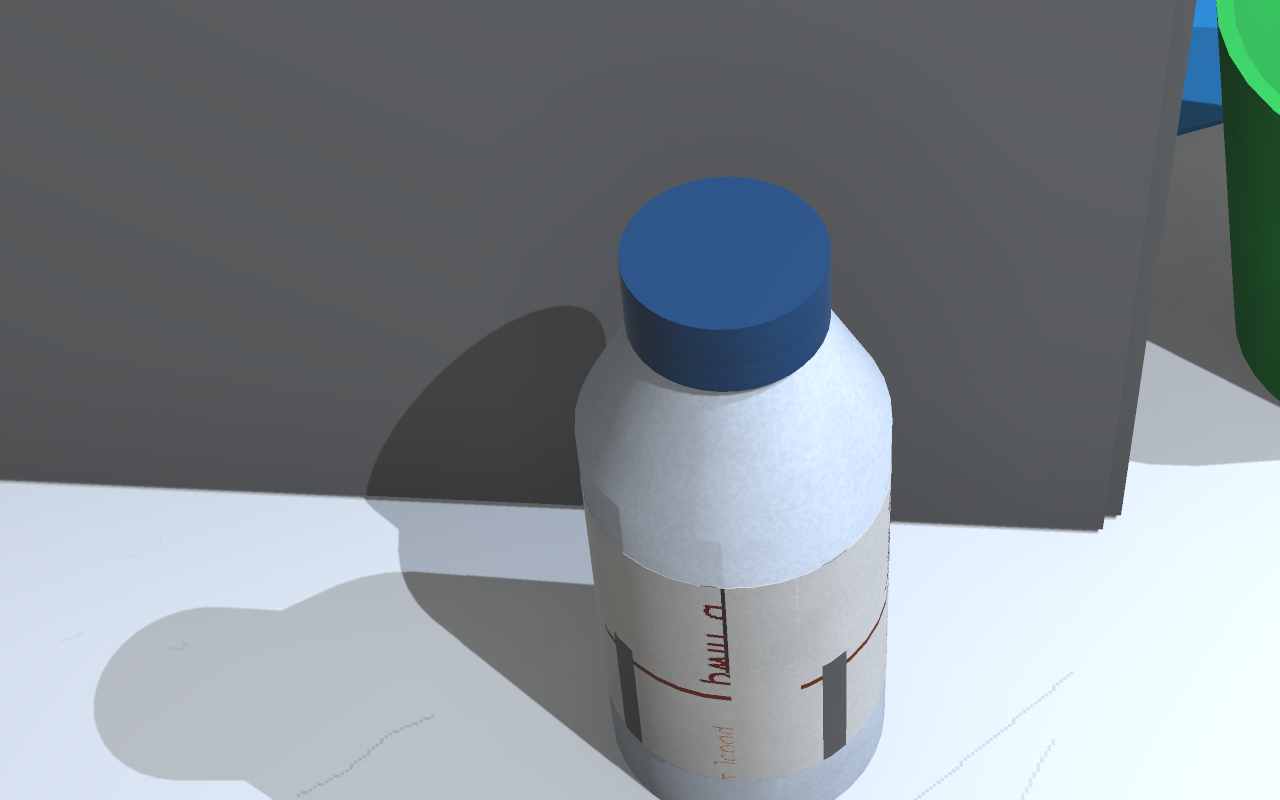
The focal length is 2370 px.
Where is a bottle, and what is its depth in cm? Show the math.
Position in the image: (737, 503)
Edge pixels: (582, 488), (890, 488)
Span in the image = 890 - 582 = 308 px
Real span ≈ 4.7 cm
Distance = focal length · real span / span in the image = 2370 · 4.7 / 308 = 36.2 cm
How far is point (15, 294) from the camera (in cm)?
42.3
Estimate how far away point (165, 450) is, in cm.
45.3
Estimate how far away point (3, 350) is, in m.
0.44
